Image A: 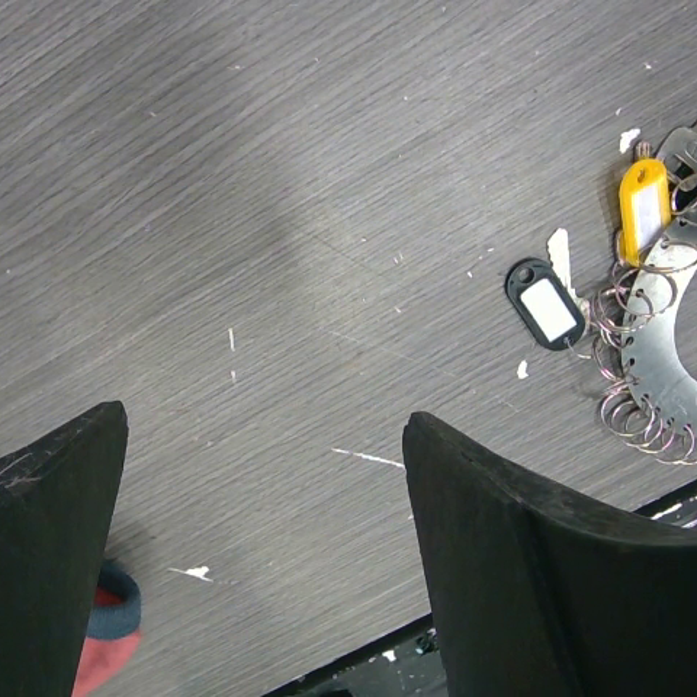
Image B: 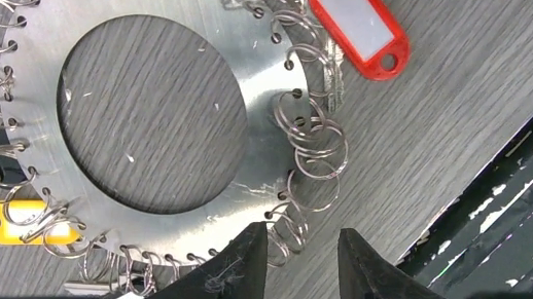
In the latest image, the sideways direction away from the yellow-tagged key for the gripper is right.
